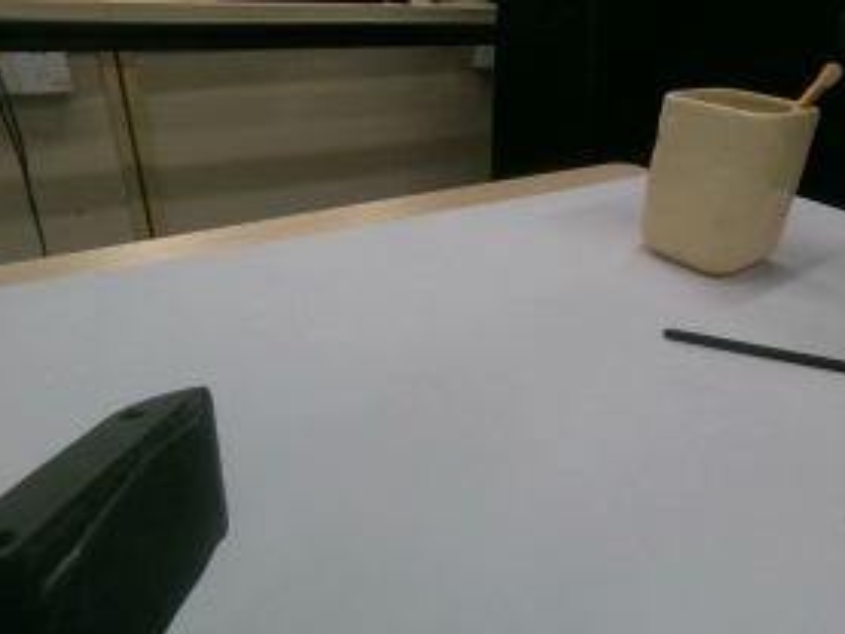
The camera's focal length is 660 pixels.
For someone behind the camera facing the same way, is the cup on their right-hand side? yes
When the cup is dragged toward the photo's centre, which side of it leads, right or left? left
